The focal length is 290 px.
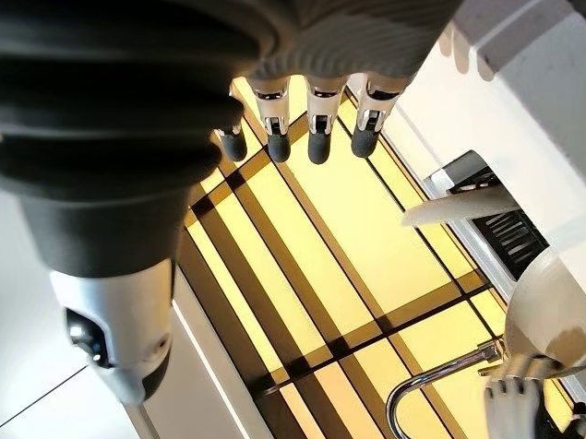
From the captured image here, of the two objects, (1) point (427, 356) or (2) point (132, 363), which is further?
(1) point (427, 356)

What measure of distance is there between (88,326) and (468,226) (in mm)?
545

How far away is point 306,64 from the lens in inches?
3.54

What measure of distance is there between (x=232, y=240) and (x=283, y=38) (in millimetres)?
834

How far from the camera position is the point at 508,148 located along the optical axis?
18.8cm

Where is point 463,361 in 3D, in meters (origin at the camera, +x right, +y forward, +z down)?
(0.296, 0.517, 0.247)

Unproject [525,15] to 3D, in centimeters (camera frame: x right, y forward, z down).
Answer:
(10.4, 14.0, -9.2)

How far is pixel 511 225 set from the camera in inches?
18.50

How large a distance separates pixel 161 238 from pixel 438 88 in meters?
0.233

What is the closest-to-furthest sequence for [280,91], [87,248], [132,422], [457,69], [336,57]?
[87,248] → [336,57] → [280,91] → [457,69] → [132,422]

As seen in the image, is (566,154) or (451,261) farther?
(451,261)

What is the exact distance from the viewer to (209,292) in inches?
35.19

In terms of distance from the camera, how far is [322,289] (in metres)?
0.744

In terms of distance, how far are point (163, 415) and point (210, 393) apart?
137mm

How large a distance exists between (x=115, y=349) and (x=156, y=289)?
0.017 m

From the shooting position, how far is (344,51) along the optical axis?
85 mm

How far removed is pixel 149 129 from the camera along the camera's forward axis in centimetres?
4.9

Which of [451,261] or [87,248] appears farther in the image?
[451,261]

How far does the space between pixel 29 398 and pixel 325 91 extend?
98.7cm

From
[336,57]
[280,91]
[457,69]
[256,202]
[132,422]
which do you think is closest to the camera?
[336,57]

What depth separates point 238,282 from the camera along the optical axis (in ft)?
2.904

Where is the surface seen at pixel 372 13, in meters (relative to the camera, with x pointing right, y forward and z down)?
(0.018, 0.071, -0.047)

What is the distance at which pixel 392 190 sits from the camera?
26.41 inches
